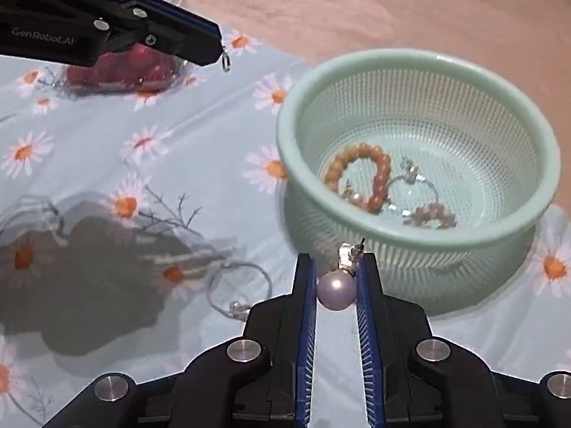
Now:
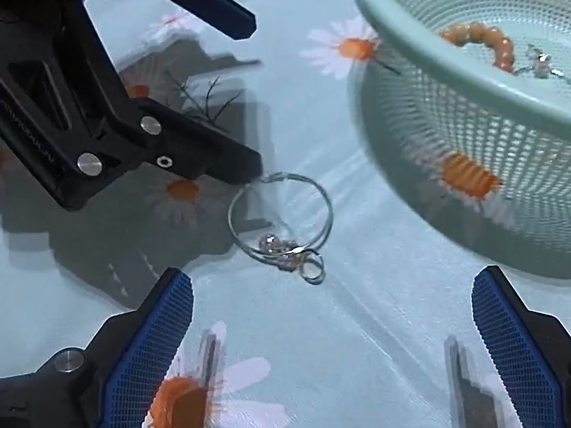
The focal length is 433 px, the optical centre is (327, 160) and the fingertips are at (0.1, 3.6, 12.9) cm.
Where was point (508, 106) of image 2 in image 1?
[364, 231]
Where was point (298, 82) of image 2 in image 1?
[241, 198]
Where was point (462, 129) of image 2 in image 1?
[346, 234]
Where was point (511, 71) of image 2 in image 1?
[387, 181]
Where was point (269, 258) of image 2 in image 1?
[237, 316]
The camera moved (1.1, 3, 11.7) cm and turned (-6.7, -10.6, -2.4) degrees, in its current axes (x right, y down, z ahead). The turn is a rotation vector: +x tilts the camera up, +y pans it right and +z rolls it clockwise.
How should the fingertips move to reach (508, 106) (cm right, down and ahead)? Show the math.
Match in image 1: (364, 231)
Lens distortion: too large to triangulate
Depth by eye: about 11.6 cm
Right of the camera: about 5.2 cm
Down from the camera: about -1.5 cm
From the fingertips = (right, down, depth) - fingertips = (5.2, -1.5, 11.6) - (0.1, 3.6, 12.9) = (5.1, -5.1, -1.3) cm
Between the fingers? no
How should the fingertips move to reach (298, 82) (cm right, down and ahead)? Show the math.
Match in image 1: (241, 198)
Lens distortion: small
With the camera's turn undone = (241, 198) rotated by (6.7, 10.6, 2.4) degrees = (322, 145)
Parallax in y = 145 - 82 = 63 px
Pixels from centre = 145 - 160 = -15 px
Depth = (focal length * move down - pixels from centre * move ahead) / parallax = (433 * 3 - (-15) * 11.7) / 63 = (1299 - (-175.5)) / 63 = 1474.5 / 63 = 23.4 cm
Right of the camera = (x - centre x) * depth / focal length = (298 - 327) * 23.4 / 433 = -1.6 cm
Down from the camera = (y - centre y) * depth / focal length = (82 - 160) * 23.4 / 433 = -4.2 cm
From the fingertips = (right, down, depth) - fingertips = (-1.6, -4.2, 23.4) - (0.1, 3.6, 12.9) = (-1.7, -7.8, 10.5) cm
Between the fingers? no
